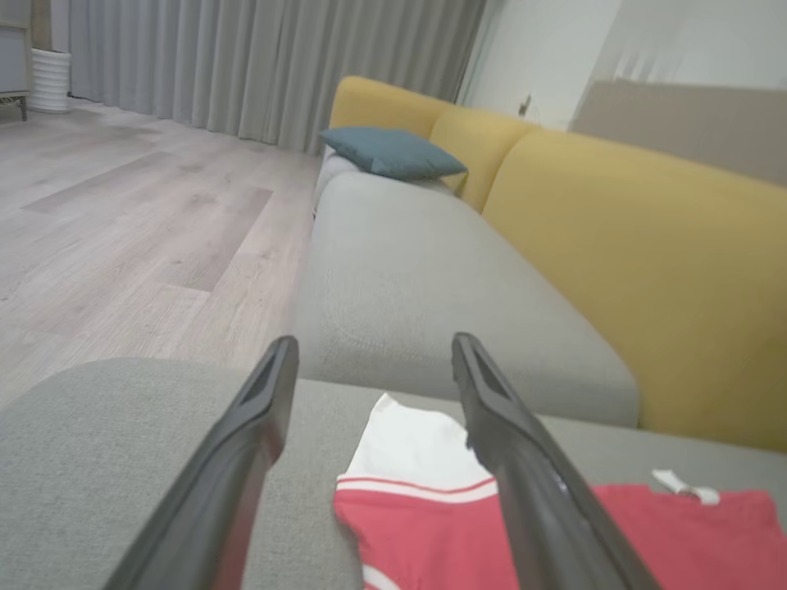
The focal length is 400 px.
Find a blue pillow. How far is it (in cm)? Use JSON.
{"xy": [388, 152], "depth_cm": 153.6}
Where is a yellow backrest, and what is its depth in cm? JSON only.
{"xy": [727, 275], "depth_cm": 59.2}
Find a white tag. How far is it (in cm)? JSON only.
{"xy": [665, 476], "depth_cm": 39.0}
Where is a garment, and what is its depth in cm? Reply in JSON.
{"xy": [417, 498], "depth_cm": 28.3}
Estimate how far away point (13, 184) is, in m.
1.46
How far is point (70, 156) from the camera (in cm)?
188.0
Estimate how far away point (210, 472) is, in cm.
6.7
